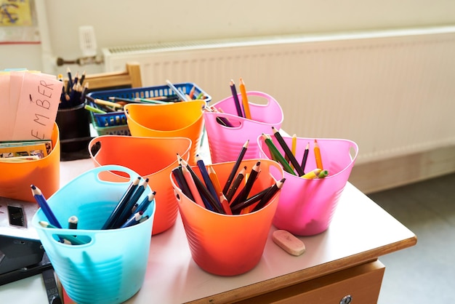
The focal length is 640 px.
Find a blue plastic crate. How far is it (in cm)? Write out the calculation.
Position in the image: (137, 94)
Endpoints: (91, 113), (196, 85)
Size in pixels = √((196 − 91)² + (113 − 85)²) = 109 px
Real size ≈ 22.9 cm
Depth = focal length × real size / size in pixels = 640 × 22.9 / 109 = 134.5 cm
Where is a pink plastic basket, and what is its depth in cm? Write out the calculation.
Position in the image: (313, 193)
Endpoints: (292, 233), (332, 139)
Size in pixels = √((332 − 292)² + (233 − 139)²) = 102 px
Real size ≈ 15.7 cm
Depth = focal length × real size / size in pixels = 640 × 15.7 / 102 = 98.5 cm
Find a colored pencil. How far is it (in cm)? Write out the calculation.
Position in the image: (206, 177)
Endpoints: (196, 154), (220, 205)
Size in pixels = √((220 − 196)² + (205 − 154)²) = 56 px
Real size ≈ 8.2 cm
Depth = focal length × real size / size in pixels = 640 × 8.2 / 56 = 93.7 cm
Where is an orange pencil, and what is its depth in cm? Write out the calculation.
Position in the image: (244, 100)
Endpoints: (240, 77), (248, 118)
Size in pixels = √((248 − 240)² + (118 − 77)²) = 42 px
Real size ≈ 7.7 cm
Depth = focal length × real size / size in pixels = 640 × 7.7 / 42 = 117.3 cm
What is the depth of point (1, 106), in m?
1.034
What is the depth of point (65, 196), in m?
0.928
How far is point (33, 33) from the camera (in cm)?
165.5
